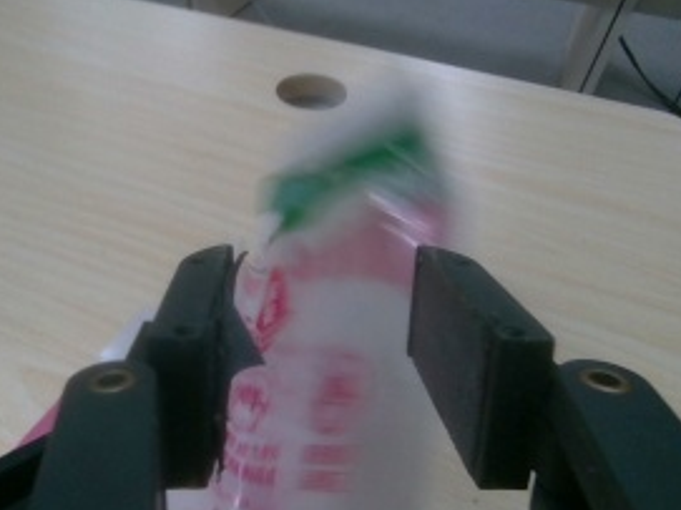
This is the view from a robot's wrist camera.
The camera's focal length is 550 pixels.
Work out how far pixel (662, 199) is from the camera's viewpoint. Answer in cm. Format: JSON

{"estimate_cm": 34.0}

Camera-to-pixel (265, 11) range? Answer in cm. Format: JSON

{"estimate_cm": 204.3}

Pixel (662, 199) is how far from pixel (564, 498)? Answer in cm. Format: JSON

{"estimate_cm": 31.8}

Which object lies further away from the lens, pixel (493, 430) or pixel (642, 287)? Format: JSON

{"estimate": "pixel (642, 287)"}

is pixel (292, 86) more distant from the lens than pixel (564, 498)
Format: JSON

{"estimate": true}

If you stretched a string from pixel (493, 430) straight to pixel (265, 11), how long would it be? Answer in cm. Format: JSON

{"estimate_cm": 220.6}

